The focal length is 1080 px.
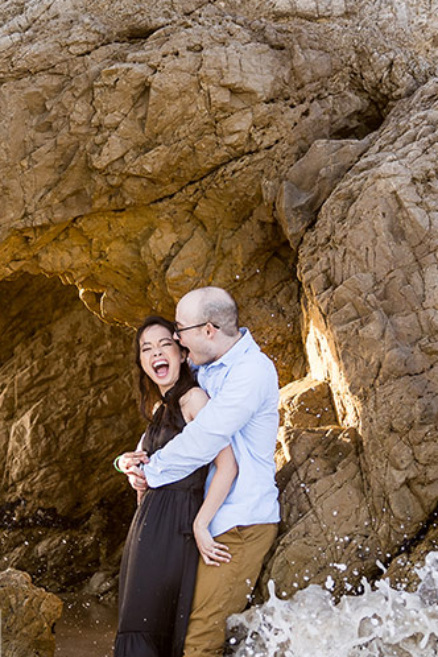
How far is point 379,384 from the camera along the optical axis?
528 cm

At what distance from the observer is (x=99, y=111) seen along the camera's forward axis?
595 centimetres

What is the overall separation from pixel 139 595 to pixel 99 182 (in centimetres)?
249

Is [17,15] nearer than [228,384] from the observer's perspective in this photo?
No

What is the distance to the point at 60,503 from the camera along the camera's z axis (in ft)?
28.0

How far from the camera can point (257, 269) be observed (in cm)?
641

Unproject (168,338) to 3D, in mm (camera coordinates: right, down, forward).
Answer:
(-228, 44, 4799)

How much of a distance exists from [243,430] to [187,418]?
0.82 ft

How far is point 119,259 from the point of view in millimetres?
6559

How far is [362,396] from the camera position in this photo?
5.33m

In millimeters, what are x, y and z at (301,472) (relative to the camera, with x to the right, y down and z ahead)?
(408, 718, 5374)

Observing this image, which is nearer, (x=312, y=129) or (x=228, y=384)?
(x=228, y=384)

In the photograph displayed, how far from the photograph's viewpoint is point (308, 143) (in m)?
6.11

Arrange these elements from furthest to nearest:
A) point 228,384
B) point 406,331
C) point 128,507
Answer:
point 128,507
point 406,331
point 228,384

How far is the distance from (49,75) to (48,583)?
4.10 m

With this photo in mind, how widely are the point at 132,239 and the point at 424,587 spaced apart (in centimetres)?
277

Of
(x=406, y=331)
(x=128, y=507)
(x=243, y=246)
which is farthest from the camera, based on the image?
(x=128, y=507)

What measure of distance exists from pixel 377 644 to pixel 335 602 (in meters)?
0.48

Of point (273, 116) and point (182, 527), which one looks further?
point (273, 116)

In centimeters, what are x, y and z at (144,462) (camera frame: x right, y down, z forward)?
(-33, 60, 477)

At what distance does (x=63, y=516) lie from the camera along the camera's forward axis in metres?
8.53

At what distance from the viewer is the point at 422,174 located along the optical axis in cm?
548

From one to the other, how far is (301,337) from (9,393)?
131 inches
